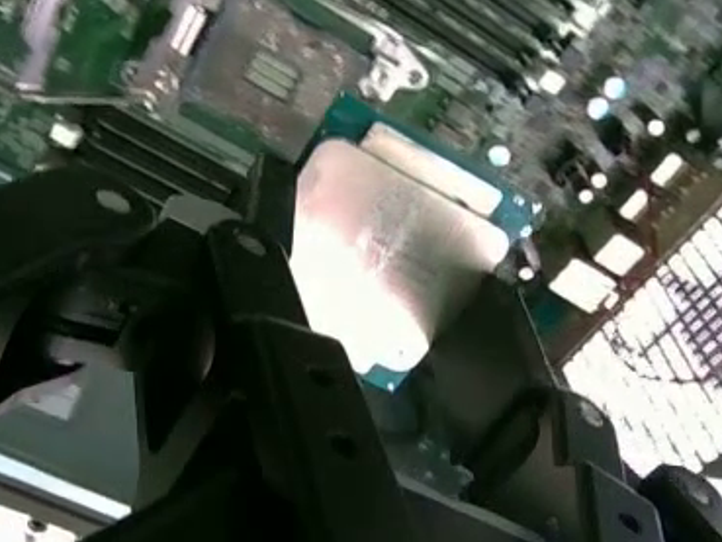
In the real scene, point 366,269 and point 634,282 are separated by 19.3 cm, point to point.
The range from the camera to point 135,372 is 11.2 cm.
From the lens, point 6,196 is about 9.8 cm away.
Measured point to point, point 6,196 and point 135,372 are 3.1 cm apart.
